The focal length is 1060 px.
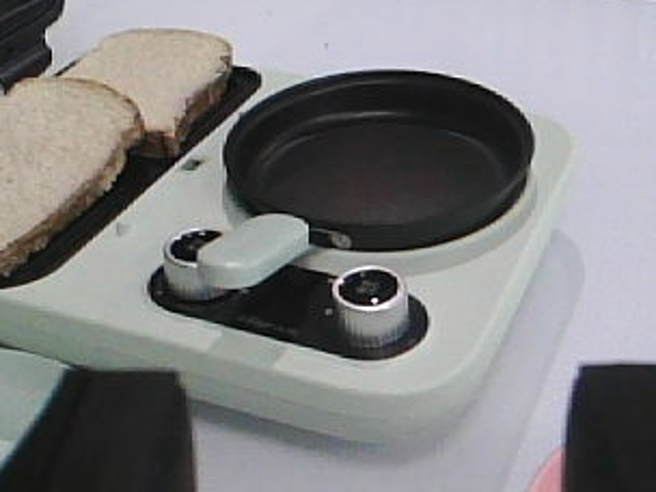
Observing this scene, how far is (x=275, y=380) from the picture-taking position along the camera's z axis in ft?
1.464

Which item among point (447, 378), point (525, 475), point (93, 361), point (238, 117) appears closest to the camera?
point (447, 378)

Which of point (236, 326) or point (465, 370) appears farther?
point (236, 326)

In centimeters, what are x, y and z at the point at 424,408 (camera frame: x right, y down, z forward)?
(3.9, 6.5, 43.4)

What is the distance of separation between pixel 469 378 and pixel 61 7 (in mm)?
423

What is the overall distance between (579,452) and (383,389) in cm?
32.9

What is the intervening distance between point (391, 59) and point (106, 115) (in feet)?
0.990

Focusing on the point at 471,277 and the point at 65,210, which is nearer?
the point at 471,277

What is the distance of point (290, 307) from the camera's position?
473mm

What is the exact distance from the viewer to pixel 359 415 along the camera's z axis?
0.437 metres

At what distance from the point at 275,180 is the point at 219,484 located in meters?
0.171

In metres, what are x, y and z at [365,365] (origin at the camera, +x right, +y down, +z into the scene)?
(0.016, 0.049, 0.439)

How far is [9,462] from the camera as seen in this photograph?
0.097m

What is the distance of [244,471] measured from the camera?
0.478 m

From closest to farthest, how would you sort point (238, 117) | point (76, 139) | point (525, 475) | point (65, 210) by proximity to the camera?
point (525, 475) → point (65, 210) → point (76, 139) → point (238, 117)

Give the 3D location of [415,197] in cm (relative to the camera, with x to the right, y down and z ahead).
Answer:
(4.5, -2.5, 55.0)

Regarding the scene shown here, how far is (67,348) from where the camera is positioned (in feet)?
1.632

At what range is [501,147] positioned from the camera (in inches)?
22.50

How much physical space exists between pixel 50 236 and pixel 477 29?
1.481 ft

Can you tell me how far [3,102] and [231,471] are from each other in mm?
258

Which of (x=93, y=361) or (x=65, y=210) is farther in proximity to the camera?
(x=65, y=210)

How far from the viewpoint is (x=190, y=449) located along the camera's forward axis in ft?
0.361

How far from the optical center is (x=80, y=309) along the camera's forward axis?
0.484m
